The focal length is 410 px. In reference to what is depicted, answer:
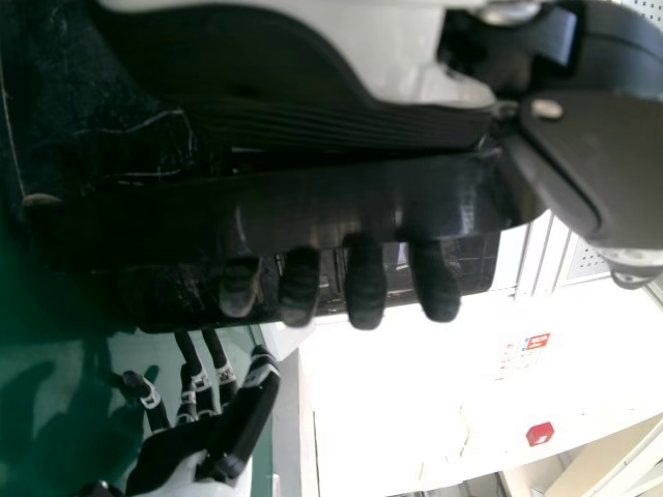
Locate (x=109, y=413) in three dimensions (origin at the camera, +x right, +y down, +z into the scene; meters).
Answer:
(-0.140, 0.108, 0.211)

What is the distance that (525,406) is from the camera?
0.891m

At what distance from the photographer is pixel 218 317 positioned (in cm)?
25.4

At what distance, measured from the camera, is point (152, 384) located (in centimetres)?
24.7

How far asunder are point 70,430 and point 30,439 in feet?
0.107

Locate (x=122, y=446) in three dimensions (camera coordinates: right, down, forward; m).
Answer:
(-0.139, 0.135, 0.219)

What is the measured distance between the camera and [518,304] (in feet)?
2.386

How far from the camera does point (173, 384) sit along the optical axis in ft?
1.001

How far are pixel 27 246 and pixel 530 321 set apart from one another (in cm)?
81.9

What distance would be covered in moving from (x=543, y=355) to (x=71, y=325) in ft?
2.951

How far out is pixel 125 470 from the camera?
21.5 cm

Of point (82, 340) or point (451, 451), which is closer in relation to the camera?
point (82, 340)

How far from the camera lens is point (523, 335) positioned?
0.778m

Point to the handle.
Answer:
(311, 197)

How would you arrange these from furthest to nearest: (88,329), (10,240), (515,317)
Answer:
(515,317) > (88,329) > (10,240)

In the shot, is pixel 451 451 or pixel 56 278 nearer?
pixel 56 278

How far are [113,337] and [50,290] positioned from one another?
6.7 cm

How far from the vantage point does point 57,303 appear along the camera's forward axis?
7.03 inches
